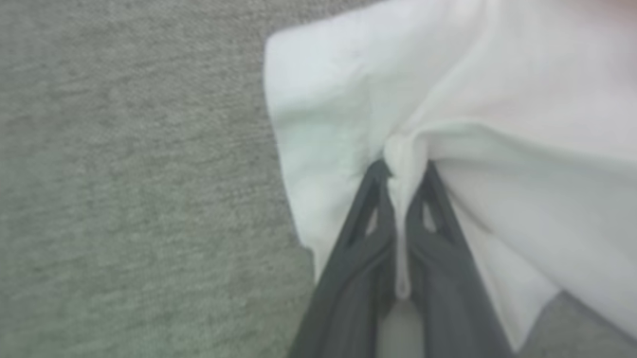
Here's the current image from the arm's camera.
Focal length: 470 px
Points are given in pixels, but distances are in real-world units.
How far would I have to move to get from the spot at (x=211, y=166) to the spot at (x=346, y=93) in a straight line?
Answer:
It's about 3.0 cm.
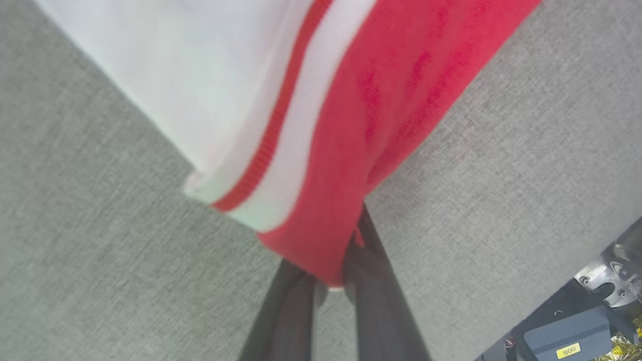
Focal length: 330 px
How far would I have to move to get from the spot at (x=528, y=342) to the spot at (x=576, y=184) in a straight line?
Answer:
It's about 36.6 cm.
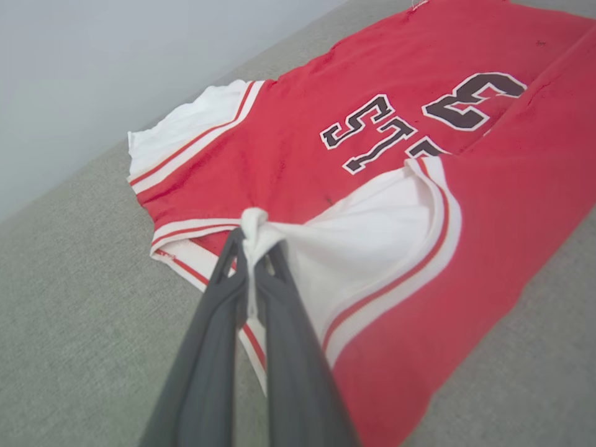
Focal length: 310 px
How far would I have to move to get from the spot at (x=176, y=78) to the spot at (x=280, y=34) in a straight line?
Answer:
It's about 21.8 cm.
